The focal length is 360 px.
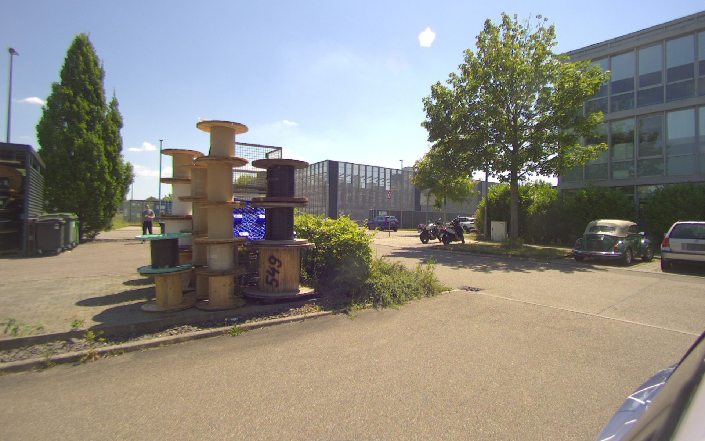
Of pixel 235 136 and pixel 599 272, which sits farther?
pixel 599 272

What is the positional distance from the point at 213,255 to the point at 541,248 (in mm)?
13653

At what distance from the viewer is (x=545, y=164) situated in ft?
49.0

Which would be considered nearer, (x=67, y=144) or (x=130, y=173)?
(x=67, y=144)

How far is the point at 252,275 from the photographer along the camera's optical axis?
266 inches

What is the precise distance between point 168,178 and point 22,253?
9.41m

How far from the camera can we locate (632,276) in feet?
31.1

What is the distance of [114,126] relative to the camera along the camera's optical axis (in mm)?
17465

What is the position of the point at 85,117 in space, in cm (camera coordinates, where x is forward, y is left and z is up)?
(1643, 1184, 428)

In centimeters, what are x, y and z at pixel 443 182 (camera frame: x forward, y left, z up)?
(2906, -765, 261)

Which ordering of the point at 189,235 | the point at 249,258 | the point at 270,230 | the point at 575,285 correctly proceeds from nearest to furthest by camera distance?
the point at 189,235 < the point at 270,230 < the point at 249,258 < the point at 575,285

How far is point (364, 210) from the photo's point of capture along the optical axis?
54.1 metres

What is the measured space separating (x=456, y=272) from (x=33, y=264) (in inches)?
461

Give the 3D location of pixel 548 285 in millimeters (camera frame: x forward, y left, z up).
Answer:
(8167, -4495, -1488)

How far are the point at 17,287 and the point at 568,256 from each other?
15932 millimetres

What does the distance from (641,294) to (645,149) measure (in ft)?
53.2

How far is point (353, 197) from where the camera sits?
2091 inches

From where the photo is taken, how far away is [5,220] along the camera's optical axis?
12.0m

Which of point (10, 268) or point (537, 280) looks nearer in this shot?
point (537, 280)

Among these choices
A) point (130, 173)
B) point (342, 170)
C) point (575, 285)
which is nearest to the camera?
point (575, 285)

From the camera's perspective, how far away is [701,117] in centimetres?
1765

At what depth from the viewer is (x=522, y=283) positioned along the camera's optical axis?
839 centimetres

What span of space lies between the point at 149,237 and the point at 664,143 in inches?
936
